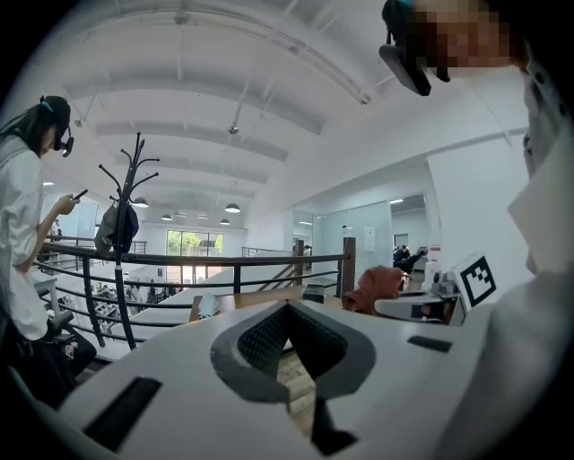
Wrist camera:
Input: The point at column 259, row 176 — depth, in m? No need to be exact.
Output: ~4.71 meters
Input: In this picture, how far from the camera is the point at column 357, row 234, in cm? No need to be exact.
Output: ~383 centimeters
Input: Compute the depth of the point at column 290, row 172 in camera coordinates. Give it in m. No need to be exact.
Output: ~3.58 meters
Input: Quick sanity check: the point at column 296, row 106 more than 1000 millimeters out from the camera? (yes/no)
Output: Yes
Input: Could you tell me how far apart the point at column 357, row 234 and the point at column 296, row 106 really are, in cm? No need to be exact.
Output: ~365 centimeters
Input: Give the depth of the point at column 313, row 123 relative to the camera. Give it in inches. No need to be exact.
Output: ~97 inches
